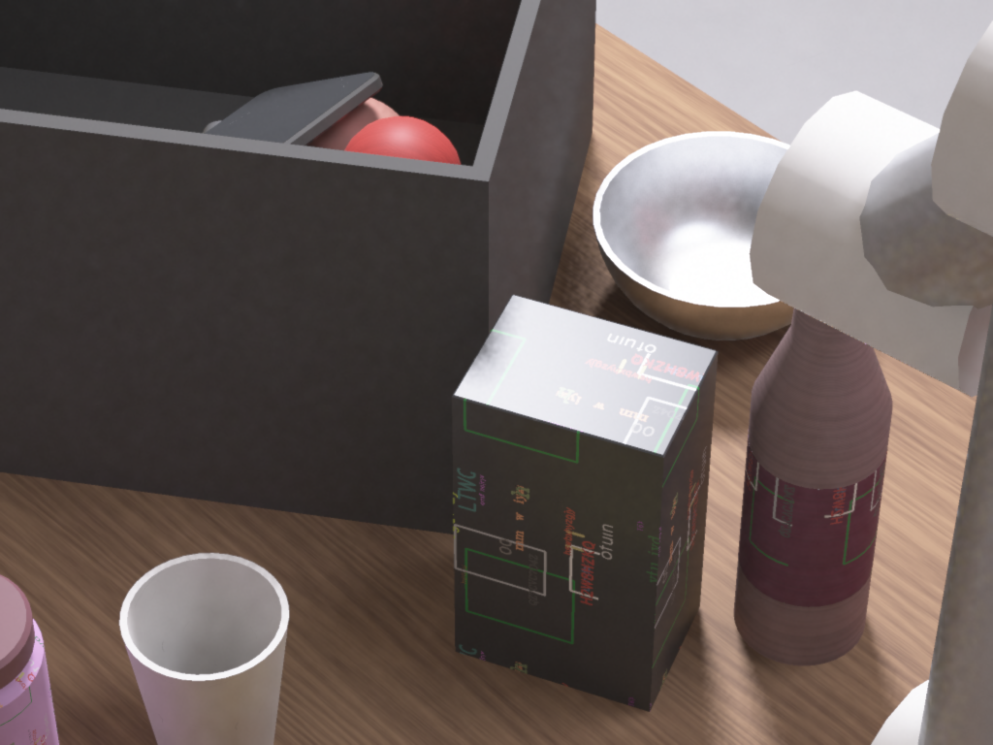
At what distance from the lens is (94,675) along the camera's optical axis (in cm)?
138.9

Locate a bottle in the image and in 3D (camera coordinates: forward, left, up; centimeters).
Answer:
[812, 495], at (131.6, -13.4, -5.2)

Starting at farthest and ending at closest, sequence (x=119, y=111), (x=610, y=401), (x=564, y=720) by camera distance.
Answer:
(x=119, y=111) > (x=564, y=720) > (x=610, y=401)

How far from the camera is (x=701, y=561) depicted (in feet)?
4.567

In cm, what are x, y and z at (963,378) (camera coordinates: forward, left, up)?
(100.7, -15.1, -0.2)

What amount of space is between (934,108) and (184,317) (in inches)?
56.23

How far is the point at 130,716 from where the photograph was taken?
1.372 meters

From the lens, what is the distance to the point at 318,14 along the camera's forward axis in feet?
5.337

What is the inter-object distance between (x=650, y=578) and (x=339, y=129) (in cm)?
32.6

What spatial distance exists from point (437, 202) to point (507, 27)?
1.057 feet

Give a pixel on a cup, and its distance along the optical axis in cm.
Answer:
(204, 637), 135.2 cm

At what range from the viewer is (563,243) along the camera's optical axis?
5.229ft

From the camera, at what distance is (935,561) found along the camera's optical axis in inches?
56.63

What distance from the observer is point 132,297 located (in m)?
1.380

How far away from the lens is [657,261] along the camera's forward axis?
157.6 centimetres

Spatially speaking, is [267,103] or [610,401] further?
[267,103]

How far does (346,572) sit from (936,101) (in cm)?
138.9

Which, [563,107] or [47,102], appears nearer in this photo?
[563,107]

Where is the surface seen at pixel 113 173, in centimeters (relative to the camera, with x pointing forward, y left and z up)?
(133.0, 16.4, 8.5)
